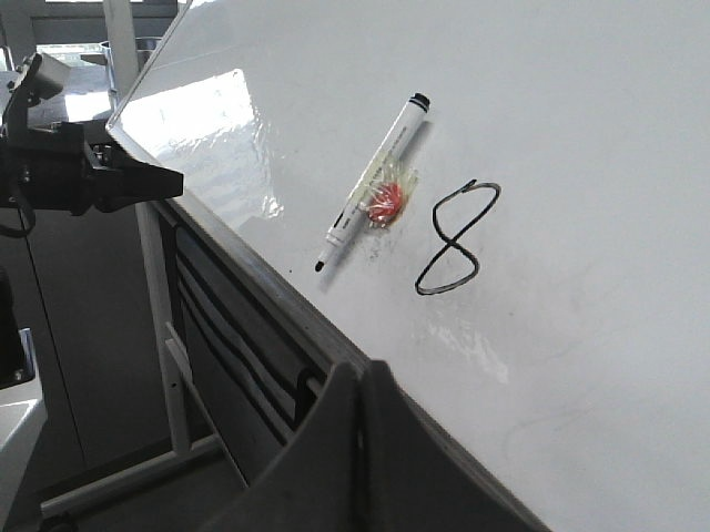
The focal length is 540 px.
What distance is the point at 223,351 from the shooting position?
0.66 m

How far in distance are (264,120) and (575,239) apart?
1.176 feet

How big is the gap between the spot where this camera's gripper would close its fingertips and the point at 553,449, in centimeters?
16.2

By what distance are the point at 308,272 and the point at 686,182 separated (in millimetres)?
245

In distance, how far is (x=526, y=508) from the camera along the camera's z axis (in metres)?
0.24

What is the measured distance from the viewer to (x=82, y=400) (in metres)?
1.12

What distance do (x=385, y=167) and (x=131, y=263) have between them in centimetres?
82.3

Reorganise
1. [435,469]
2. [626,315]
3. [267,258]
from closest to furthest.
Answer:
[435,469] → [626,315] → [267,258]

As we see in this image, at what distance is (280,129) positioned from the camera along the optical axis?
1.689 ft

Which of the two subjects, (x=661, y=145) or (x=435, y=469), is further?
(x=661, y=145)

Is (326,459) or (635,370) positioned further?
(635,370)

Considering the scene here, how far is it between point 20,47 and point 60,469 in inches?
34.04

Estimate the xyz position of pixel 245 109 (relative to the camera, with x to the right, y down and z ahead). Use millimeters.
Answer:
(-121, -155, 580)

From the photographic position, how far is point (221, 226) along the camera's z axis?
514mm

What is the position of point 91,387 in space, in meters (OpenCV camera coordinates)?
(-0.545, 0.270, 1.113)

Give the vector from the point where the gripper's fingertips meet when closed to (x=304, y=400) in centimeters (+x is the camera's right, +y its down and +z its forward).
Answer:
(-4.8, 9.5, 35.3)

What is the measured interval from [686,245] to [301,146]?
1.044 ft

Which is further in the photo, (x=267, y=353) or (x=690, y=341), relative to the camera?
(x=267, y=353)

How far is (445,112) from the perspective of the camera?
1.225ft

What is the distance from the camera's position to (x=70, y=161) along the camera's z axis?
417 mm

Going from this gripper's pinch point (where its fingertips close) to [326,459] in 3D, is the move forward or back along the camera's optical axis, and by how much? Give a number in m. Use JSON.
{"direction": "back", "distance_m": 0.042}

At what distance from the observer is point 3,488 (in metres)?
0.41

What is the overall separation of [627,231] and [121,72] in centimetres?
88.3

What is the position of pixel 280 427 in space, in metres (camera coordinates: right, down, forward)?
(-0.079, 0.172, 0.543)

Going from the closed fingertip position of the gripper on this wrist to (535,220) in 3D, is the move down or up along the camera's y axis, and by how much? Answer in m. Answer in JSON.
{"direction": "up", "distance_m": 0.051}

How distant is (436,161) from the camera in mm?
362

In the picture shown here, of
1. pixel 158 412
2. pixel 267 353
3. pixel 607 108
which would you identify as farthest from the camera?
pixel 158 412
